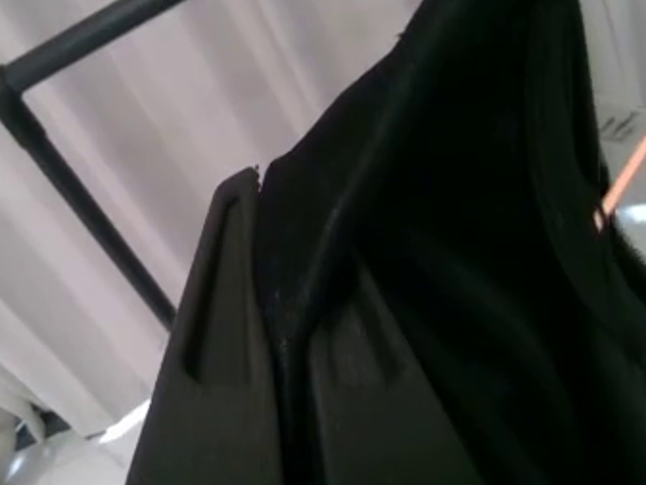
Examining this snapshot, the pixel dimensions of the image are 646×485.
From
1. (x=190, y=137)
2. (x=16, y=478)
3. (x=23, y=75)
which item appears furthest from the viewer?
(x=16, y=478)

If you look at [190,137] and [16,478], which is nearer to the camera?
[190,137]

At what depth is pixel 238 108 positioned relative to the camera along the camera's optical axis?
1219mm

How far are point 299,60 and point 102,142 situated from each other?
415mm

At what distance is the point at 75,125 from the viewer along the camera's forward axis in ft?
3.727

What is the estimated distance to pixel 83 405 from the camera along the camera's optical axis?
1.564m

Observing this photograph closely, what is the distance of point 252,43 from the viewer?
1.147 m

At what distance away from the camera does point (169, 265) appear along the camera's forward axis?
1382mm

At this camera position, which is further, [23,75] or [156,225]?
[156,225]

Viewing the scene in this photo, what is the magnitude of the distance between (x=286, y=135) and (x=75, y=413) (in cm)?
92.5

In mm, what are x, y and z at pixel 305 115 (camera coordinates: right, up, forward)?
(-38, 255, 1266)

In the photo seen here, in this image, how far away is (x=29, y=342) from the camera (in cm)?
139.7

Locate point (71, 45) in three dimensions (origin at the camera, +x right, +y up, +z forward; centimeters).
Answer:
(-18.2, 14.4, 42.6)

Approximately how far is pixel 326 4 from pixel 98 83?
0.444 m

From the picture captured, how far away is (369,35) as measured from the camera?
3.934 feet

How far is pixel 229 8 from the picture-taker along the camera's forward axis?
1.095 meters

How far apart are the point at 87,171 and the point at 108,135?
0.083 m

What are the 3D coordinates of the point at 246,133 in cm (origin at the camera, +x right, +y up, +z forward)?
(-15.7, 22.2, 125.7)

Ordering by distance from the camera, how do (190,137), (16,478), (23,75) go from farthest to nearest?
(16,478) > (190,137) > (23,75)

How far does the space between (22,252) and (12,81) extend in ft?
3.138

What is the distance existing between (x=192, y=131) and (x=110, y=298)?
46.6cm

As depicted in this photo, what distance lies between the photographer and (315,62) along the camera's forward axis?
1201 millimetres

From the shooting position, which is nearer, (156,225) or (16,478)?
(156,225)
